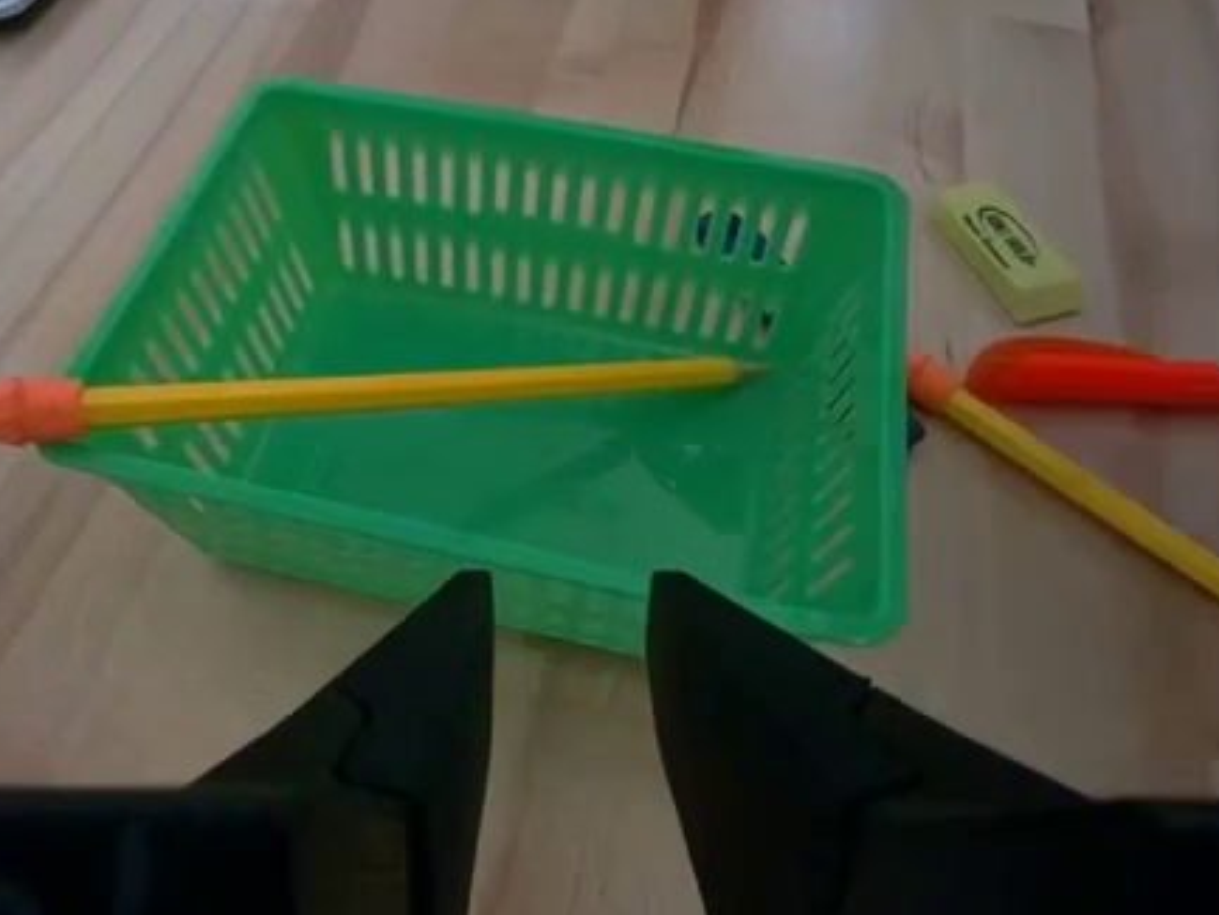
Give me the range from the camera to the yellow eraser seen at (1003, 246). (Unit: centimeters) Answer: ~26cm
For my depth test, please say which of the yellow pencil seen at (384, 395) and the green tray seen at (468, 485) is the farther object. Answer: the green tray
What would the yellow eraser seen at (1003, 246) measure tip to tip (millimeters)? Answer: ~53mm
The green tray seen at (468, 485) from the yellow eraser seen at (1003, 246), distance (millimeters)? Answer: ~172mm
